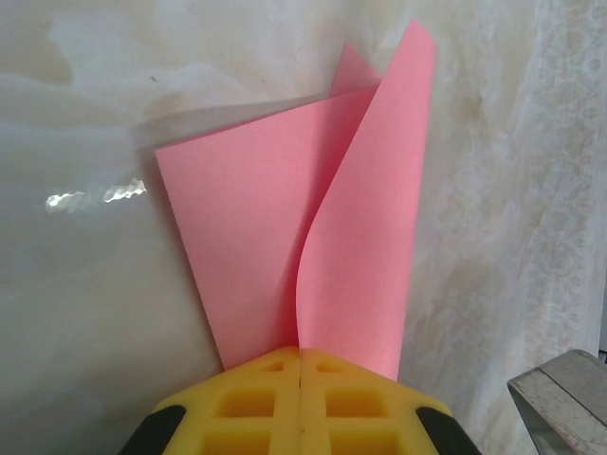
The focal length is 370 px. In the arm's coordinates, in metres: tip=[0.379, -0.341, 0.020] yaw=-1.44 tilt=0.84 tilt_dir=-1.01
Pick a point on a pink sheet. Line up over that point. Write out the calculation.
Pink sheet: at (276, 238)
Going straight down, the gripper lands at: (291, 362)
Error right in the image ≈ -0.008 m
Error up in the image ≈ 0.033 m
Image right, in the arm's axes = (cos(yaw), sin(yaw)) = (cos(-1.44), sin(-1.44)) = (0.130, -0.991)
Image up, in the arm's axes = (-sin(yaw), cos(yaw)) = (0.991, 0.130)
Move = error right * image right + error up * image up = -0.008 * (0.130, -0.991) + 0.033 * (0.991, 0.130) = (0.032, 0.012) m
New position = tip + move = (0.379, -0.341) + (0.032, 0.012) = (0.411, -0.329) m
Length of the move = sqrt(0.032^2 + 0.012^2) = 0.034 m
Already lined up (within 0.02 m)? 0.034 >= 0.02, so no
